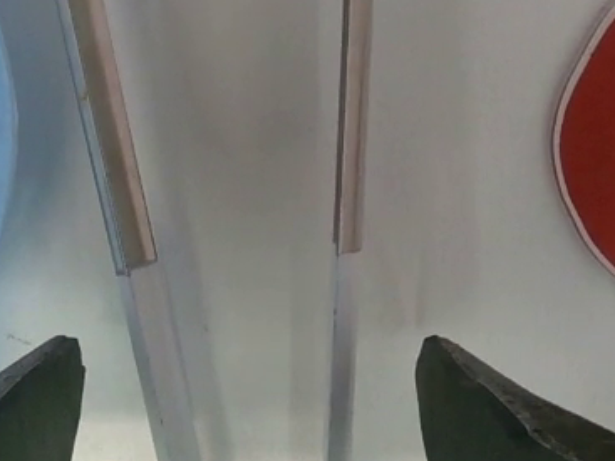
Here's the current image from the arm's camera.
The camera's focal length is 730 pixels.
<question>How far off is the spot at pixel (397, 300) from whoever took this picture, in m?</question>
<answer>About 0.160 m.</answer>
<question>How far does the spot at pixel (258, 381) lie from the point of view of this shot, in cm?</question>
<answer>About 16.1 cm.</answer>
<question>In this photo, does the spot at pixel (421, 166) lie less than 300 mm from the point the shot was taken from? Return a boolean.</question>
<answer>True</answer>
